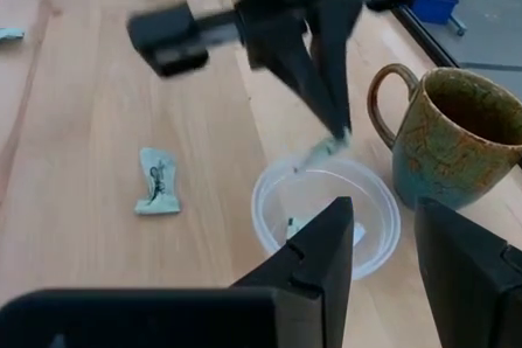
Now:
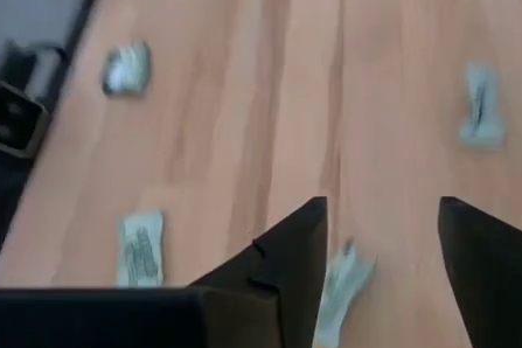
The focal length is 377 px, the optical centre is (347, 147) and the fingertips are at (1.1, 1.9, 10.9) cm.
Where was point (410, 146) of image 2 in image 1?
[83, 221]
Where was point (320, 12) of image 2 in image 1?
out of view
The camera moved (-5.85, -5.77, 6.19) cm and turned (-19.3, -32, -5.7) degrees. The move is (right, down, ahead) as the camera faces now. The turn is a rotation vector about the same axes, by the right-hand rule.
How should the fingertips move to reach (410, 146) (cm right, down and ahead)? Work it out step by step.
Match in image 1: (83, 221)
Lens distortion: small
Corrected for the turn = (83, 221) rotated by (19.3, 32, 5.7) degrees = (329, 76)
Shift in x = 329 − 410 = -81 px
Pixels from centre = 329 − 347 = -18 px
Depth = (focal length × move right − pixels from centre × move ahead) ÷ shift = (377 × (-5.85) − (-18) × 6.19) ÷ (-81) = (-2205.45 − (-111.42)) ÷ (-81) = -2094.03 ÷ (-81) = 25.9 cm
Right of the camera = (x − centre x) × depth ÷ focal length = (410 − 347) × 25.9 ÷ 377 = 4.3 cm
Down from the camera = (y − centre y) × depth ÷ focal length = (146 − 147) × 25.9 ÷ 377 = -0.1 cm
Offset = (right, down, depth) − fingertips = (4.3, -0.1, 25.9) − (1.1, 1.9, 10.9) = (3.2, -2.0, 15.0) cm
Is that point where the fingertips would close? no
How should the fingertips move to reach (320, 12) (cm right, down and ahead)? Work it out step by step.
Match in image 1: out of view, so can't triangulate
Depth by eye ≈ 31.2 cm
Right of the camera = (x − centre x) × depth ÷ focal length = (320 − 347) × 31.2 ÷ 377 = -2.2 cm
Down from the camera = (y − centre y) × depth ÷ focal length = (12 − 147) × 31.2 ÷ 377 = -11.2 cm
Offset = (right, down, depth) − fingertips = (-2.2, -11.2, 31.2) − (1.1, 1.9, 10.9) = (-3.3, -13.1, 20.3) cm
Is that point where the fingertips would close? no
